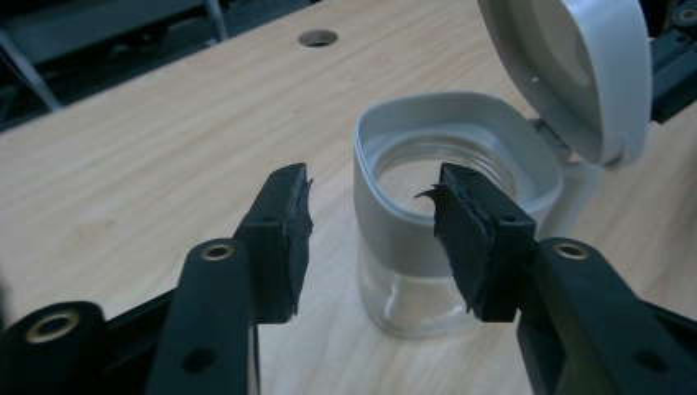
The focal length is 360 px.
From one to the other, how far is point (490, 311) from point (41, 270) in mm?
280

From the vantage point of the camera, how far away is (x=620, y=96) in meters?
0.120

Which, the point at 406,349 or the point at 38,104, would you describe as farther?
the point at 38,104

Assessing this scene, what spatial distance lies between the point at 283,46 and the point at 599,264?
430 mm

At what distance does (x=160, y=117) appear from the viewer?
34.3 cm

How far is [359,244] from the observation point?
0.238 m

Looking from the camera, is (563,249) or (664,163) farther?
(664,163)

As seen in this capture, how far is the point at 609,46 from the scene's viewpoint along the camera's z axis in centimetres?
11.4

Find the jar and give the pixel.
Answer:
(398, 234)

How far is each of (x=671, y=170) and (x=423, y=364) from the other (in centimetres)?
25.8

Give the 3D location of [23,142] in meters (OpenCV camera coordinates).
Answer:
(-0.296, -0.050, 0.322)

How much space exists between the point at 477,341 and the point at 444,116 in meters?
0.124

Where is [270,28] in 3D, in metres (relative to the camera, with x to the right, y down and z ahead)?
(-0.102, -0.221, 0.465)

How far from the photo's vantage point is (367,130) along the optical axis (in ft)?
0.563

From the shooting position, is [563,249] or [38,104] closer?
[563,249]

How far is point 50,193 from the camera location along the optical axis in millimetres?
279

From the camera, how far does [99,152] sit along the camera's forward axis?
311 millimetres

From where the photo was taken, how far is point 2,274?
0.232 m
